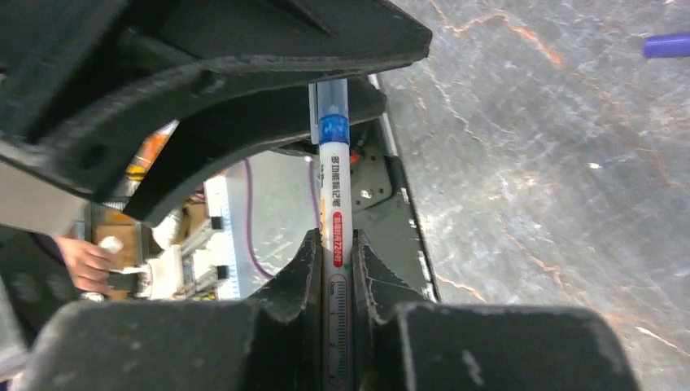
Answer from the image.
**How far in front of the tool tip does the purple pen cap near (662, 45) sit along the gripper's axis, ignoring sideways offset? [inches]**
Roughly 4.9in

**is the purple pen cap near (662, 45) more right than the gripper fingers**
Yep

